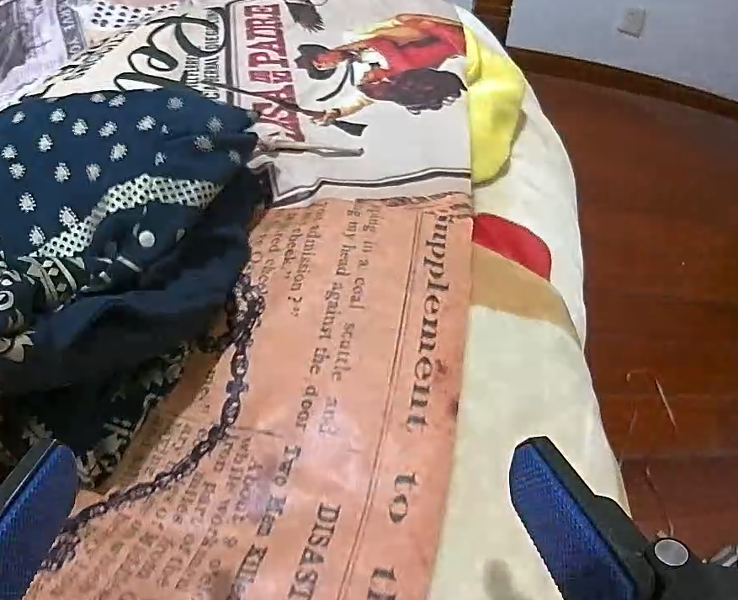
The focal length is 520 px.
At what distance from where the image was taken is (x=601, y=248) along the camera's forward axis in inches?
42.92

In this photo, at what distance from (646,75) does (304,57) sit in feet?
5.006

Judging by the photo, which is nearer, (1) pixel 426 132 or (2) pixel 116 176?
(2) pixel 116 176

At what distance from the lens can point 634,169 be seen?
4.158ft

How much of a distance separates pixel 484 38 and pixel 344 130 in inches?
10.70

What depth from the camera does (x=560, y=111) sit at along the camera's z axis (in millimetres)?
1393

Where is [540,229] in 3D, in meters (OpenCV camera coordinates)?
(0.153, -0.061, 0.437)

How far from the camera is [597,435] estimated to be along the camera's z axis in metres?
0.267

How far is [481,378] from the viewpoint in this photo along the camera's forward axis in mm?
254

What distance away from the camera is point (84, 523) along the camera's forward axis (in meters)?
0.185

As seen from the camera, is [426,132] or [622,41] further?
[622,41]

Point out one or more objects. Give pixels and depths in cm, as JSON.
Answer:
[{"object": "yellow pillow", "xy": [493, 100], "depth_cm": 44.1}, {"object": "garment", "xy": [92, 209], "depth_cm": 23.4}]

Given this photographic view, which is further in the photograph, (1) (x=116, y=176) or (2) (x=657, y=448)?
(2) (x=657, y=448)

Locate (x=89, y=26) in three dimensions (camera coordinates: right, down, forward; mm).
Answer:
(-353, -362, 535)

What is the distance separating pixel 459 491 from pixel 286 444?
80 mm

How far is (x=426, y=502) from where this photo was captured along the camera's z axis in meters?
0.208

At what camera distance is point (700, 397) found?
88.3cm

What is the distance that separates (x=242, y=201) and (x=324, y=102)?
0.156 m
